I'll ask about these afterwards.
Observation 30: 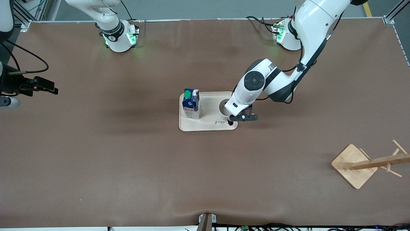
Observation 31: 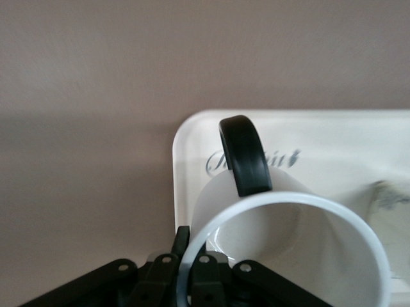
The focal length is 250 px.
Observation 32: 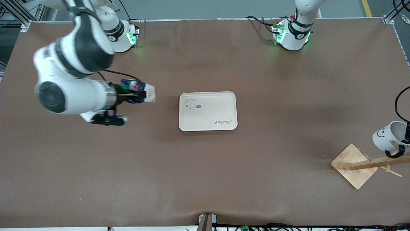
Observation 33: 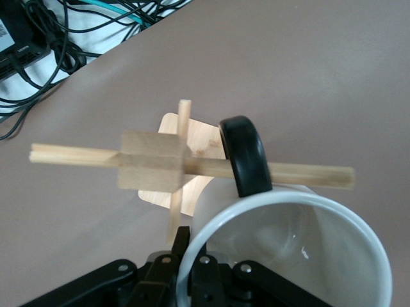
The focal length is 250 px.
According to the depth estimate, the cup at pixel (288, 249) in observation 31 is 18.9 centimeters from the camera.
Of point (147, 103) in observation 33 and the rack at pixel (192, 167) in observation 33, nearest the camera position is the rack at pixel (192, 167) in observation 33.
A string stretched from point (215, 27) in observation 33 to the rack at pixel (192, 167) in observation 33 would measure 41.6 centimeters.
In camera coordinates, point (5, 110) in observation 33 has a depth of 45.7 centimeters.
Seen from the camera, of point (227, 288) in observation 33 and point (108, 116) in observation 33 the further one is point (108, 116) in observation 33.
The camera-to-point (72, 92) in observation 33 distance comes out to 45.6 centimeters.
